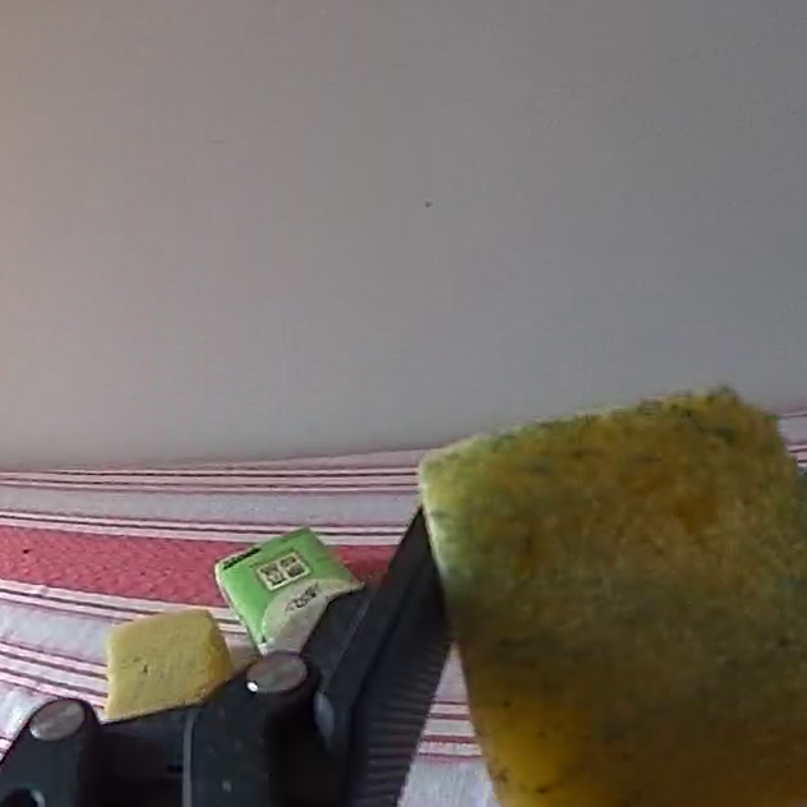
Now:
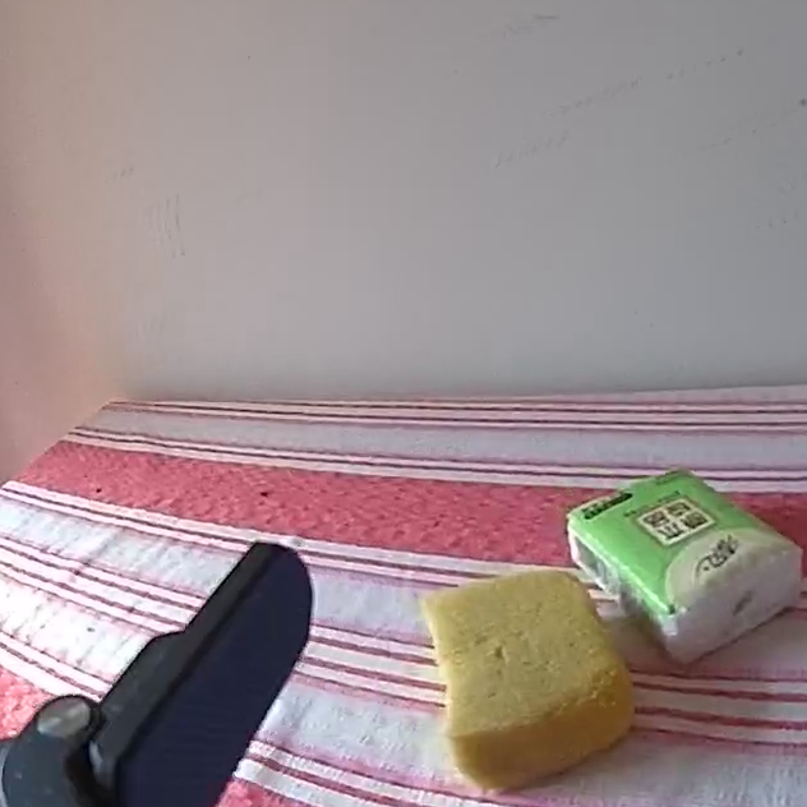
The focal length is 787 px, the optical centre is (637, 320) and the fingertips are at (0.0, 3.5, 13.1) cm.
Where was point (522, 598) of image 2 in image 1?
[169, 630]
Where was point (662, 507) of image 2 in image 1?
[276, 560]
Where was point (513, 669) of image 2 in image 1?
[152, 680]
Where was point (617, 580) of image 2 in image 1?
[243, 616]
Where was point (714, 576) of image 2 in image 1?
[296, 615]
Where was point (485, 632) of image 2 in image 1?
[141, 654]
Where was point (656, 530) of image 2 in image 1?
[267, 578]
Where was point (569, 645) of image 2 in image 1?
[189, 665]
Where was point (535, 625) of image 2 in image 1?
[172, 649]
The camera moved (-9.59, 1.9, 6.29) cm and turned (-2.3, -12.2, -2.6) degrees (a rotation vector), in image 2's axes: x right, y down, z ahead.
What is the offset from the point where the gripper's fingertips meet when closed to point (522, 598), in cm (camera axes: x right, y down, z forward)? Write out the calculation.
Same point in image 1: (169, 630)
Lens distortion: too large to triangulate
Estimated depth ~ 22.3 cm
Right of the camera ~ -3.4 cm
Down from the camera ~ 8.3 cm
Offset = (right, down, depth) - fingertips = (-3.4, 8.3, 22.3) - (0.0, 3.5, 13.1) = (-3.4, 4.8, 9.2) cm
Between the fingers? no
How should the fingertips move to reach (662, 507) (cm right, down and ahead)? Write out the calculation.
Same point in image 1: (276, 560)
Lens distortion: too large to triangulate
Estimated depth ~ 25.5 cm
Right of the camera = (x - centre x) * depth / focal length = (662 - 637) * 25.5 / 787 = 0.8 cm
Down from the camera = (y - centre y) * depth / focal length = (507 - 320) * 25.5 / 787 = 6.1 cm
Offset = (right, down, depth) - fingertips = (0.8, 6.1, 25.5) - (0.0, 3.5, 13.1) = (0.8, 2.6, 12.4) cm
Between the fingers? no
